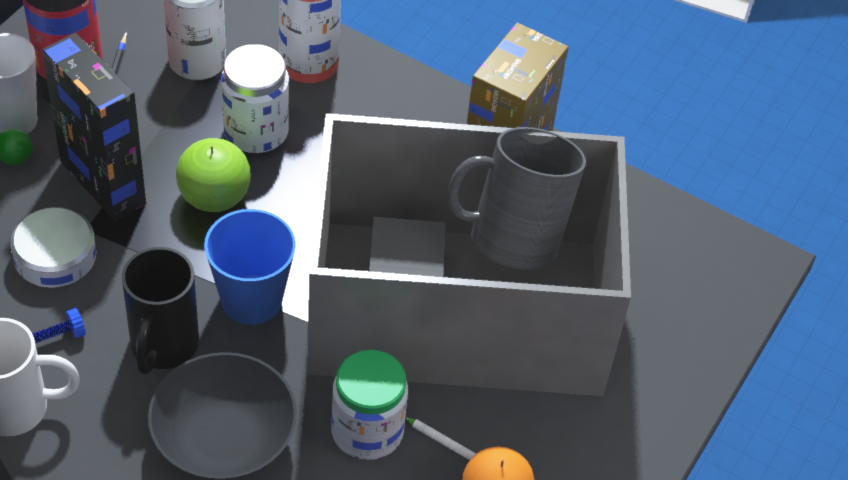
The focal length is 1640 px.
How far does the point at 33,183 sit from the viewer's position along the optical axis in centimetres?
178.0

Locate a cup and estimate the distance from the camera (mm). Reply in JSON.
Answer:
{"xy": [250, 257], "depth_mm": 1700}

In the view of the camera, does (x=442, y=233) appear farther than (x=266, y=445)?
Yes

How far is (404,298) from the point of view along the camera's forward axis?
1542 millimetres

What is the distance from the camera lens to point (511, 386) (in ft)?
5.420

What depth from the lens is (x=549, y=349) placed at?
159.8 cm

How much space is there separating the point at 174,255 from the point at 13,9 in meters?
0.562

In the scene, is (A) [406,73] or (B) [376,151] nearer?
(B) [376,151]

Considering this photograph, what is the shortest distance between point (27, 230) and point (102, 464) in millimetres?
276

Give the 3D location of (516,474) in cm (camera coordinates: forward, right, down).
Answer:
(152.8, 8.6, 21.8)

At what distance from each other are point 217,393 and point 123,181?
0.258 m

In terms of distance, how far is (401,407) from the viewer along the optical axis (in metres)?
1.545

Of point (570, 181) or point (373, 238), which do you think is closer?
point (570, 181)

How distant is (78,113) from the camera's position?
1.671 metres

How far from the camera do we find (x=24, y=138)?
5.817 ft

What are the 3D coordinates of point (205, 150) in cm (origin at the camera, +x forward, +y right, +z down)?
(172.9, -23.0, -9.4)

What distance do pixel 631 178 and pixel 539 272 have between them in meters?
0.178

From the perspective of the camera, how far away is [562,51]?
5.644ft
